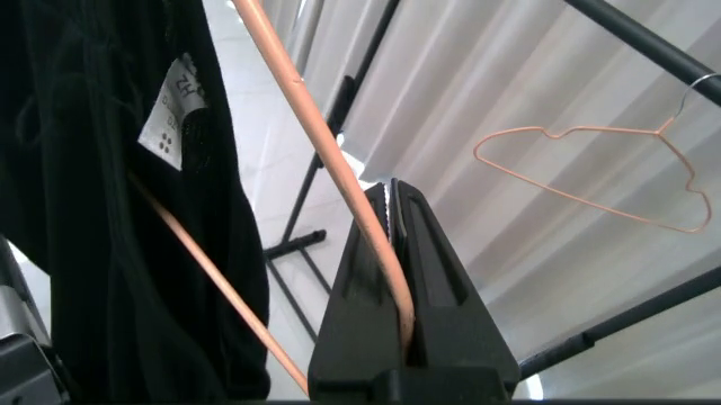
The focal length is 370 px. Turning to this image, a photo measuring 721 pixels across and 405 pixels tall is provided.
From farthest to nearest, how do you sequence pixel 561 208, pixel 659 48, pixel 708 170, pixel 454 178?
1. pixel 454 178
2. pixel 561 208
3. pixel 708 170
4. pixel 659 48

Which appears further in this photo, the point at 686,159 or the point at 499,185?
the point at 499,185

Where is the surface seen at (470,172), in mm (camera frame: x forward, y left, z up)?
(1330, -413, 104)

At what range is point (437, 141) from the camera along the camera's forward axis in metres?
1.41

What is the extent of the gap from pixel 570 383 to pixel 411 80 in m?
1.25

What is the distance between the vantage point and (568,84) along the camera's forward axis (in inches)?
39.85

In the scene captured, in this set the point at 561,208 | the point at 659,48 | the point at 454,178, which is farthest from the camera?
the point at 454,178

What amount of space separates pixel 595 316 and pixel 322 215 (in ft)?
3.37

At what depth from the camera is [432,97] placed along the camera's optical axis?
139.8cm

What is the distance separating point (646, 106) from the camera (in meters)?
0.89

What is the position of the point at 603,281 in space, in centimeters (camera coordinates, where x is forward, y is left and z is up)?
(105.6, -72.3, -23.7)

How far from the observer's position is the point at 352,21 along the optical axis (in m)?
1.63

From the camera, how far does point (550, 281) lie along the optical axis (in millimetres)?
1183

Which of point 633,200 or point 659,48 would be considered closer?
point 659,48

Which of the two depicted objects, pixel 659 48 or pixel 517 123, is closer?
pixel 659 48

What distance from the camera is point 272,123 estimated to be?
179.5 cm

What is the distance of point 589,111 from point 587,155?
0.400 feet

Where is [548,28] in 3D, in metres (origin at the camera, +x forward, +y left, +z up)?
(1.018, -0.540, 0.488)

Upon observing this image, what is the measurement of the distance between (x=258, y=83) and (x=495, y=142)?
1.31 meters

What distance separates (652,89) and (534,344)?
35.35 inches

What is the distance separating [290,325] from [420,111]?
3.075ft

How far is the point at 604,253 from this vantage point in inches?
40.78

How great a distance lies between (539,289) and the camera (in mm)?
1216
